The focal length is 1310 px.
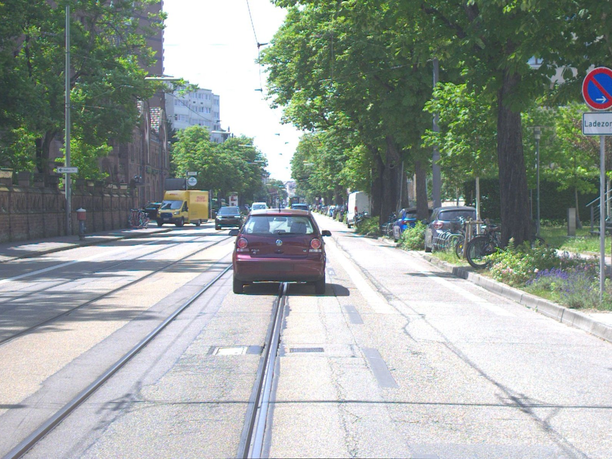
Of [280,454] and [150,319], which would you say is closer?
[280,454]

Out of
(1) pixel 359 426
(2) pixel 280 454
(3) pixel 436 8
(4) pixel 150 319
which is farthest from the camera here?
(3) pixel 436 8

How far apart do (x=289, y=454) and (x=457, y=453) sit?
3.48 ft

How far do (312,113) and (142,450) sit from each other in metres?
65.4

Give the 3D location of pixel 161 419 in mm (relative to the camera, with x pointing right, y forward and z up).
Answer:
(-1030, 9360, -1346)

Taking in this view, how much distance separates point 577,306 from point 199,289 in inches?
291

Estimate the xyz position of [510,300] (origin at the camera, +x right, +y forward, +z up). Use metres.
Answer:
(3.40, 21.75, -1.17)

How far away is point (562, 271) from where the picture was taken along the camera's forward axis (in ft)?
73.2

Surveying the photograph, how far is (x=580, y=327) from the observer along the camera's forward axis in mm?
17436

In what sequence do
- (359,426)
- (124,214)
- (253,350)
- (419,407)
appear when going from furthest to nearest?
(124,214)
(253,350)
(419,407)
(359,426)

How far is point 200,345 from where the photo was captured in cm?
1425

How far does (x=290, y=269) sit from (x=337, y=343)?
24.2ft

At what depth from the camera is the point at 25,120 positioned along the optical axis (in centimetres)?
5736

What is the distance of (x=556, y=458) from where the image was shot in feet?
26.5

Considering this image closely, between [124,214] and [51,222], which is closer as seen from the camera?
[51,222]

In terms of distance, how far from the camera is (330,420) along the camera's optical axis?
9.31 meters

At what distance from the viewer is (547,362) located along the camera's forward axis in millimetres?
13124

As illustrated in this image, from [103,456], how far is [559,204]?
6588 centimetres

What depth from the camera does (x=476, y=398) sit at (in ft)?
34.6

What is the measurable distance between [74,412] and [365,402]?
2209 mm

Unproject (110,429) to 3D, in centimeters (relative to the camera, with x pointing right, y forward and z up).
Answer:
(-132, 888, -135)

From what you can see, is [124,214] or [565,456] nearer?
[565,456]

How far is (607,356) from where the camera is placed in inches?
544
